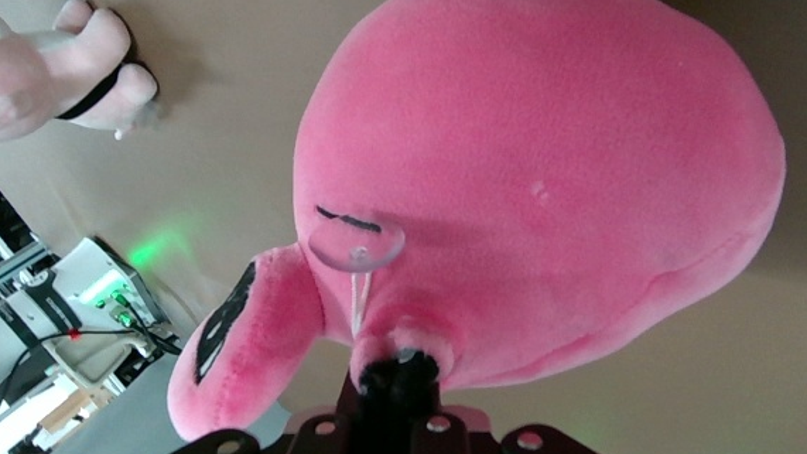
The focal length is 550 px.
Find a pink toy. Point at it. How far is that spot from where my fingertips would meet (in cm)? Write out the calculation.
Where the fingertips would meet: at (395, 381), depth ≈ 16.4 cm
Pink toy: at (75, 72), depth ≈ 47.9 cm
Forward = object depth - fingertip depth = 47.9 - 16.4 = 31.5 cm
Right of the fingertips ≈ -30.4 cm
Down from the fingertips ≈ -15.6 cm
Total distance = sqrt(forward^2 + right^2 + down^2) = sqrt(31.5^2 + (-30.4)^2 + (-15.6)^2) = 46.5 cm
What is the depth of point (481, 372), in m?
0.159
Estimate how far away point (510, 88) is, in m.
0.145
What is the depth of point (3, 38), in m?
0.443
